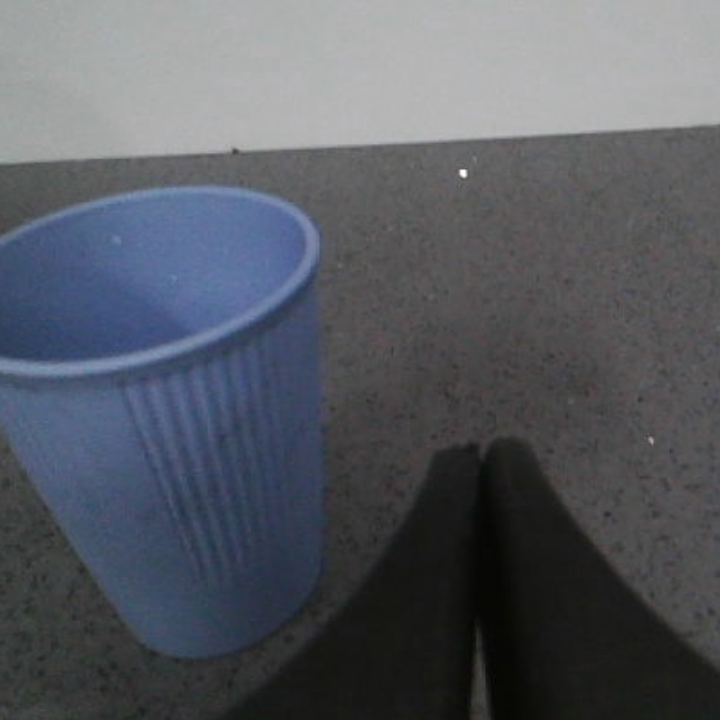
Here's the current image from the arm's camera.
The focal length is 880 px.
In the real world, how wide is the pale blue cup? ~7.2 cm
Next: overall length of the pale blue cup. ~11.7 cm
